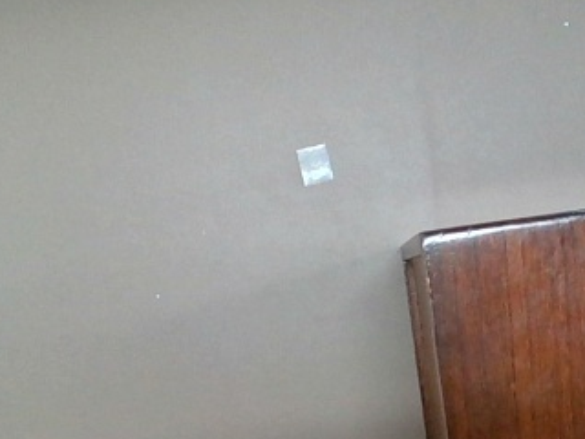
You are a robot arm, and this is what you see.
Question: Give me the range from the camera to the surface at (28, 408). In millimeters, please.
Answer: About 587mm.

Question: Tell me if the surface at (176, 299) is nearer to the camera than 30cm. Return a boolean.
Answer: False

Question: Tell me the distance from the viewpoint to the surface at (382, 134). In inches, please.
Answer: The depth is 22.7in.

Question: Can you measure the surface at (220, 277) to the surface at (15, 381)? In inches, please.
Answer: Looks like 7.6in.

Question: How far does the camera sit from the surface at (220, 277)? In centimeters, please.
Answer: It's roughly 58.0cm from the lens.

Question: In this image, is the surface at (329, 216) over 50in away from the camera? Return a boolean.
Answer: False

